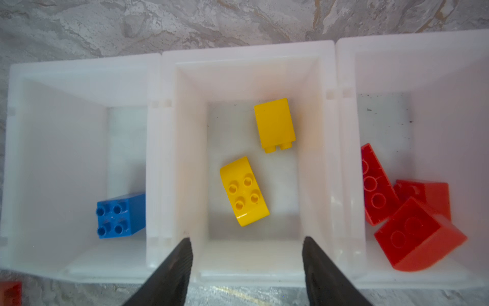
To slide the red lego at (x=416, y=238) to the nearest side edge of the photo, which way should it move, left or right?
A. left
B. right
B
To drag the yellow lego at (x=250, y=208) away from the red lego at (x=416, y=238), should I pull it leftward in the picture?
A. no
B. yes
B
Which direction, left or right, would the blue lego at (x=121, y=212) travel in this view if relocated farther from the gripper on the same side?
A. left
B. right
A
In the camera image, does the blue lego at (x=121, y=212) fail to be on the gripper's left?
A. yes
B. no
B
